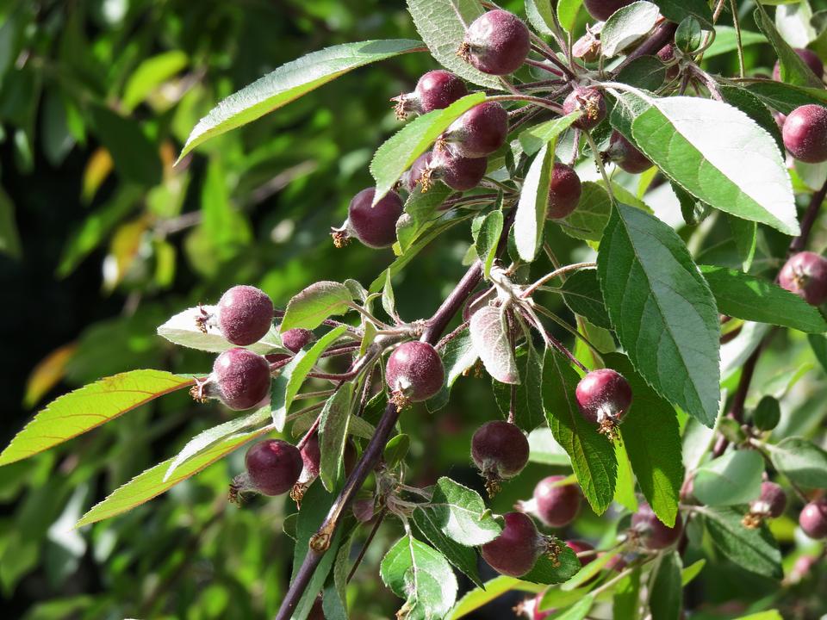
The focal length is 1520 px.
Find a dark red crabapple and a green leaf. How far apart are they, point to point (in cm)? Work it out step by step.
Dark red crabapple: pixel (499, 452), depth ≈ 43.4 cm
Green leaf: pixel (292, 85), depth ≈ 42.4 cm
Offset in the image plane ≈ 11.8 cm
Depth offset = 43.4 - 42.4 = 1.0 cm
Distance = √(offset in the image plane² + depth offset²) = √(11.8² + 1.0²) = 11.8 cm
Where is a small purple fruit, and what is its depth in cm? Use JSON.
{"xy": [496, 43], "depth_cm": 40.2}
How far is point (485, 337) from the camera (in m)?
0.41
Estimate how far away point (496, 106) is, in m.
0.41
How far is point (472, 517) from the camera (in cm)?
42.5
